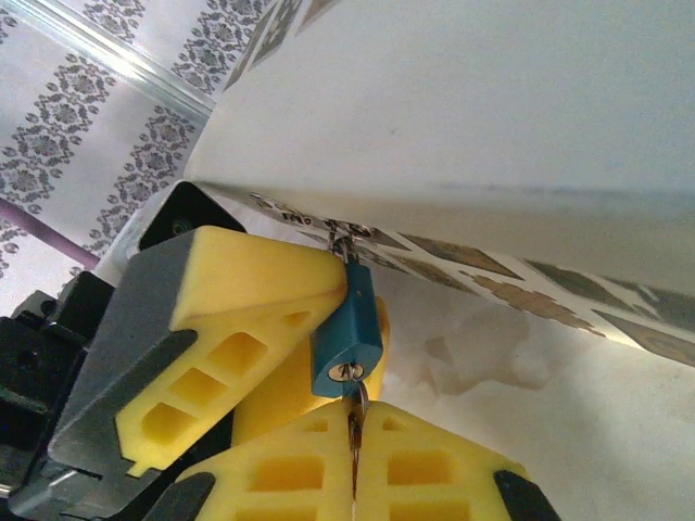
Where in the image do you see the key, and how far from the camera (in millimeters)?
[355, 417], 83 millimeters

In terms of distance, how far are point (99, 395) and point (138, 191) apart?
0.651m

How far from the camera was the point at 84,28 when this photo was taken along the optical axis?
629 mm

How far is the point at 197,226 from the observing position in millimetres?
178

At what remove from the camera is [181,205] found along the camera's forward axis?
17.4 cm

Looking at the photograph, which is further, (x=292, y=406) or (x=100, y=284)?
(x=100, y=284)

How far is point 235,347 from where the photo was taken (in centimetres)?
9.5

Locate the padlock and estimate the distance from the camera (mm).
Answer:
(348, 340), 91 mm

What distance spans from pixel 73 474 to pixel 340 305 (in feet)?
0.220

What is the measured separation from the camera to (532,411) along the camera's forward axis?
4.39 inches

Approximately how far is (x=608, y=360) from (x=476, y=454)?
0.054m

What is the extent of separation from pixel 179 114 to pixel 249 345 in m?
0.731

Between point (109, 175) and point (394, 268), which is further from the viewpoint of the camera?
point (109, 175)

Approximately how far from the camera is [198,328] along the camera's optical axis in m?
0.085

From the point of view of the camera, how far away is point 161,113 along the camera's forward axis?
70.4cm

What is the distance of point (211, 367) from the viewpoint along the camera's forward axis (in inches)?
3.57

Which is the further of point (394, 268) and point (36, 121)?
point (36, 121)

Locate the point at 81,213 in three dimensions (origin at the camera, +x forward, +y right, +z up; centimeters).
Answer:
(60.2, -37.8, 7.4)

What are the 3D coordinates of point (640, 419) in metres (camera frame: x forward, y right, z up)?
(0.092, 0.064, -0.034)
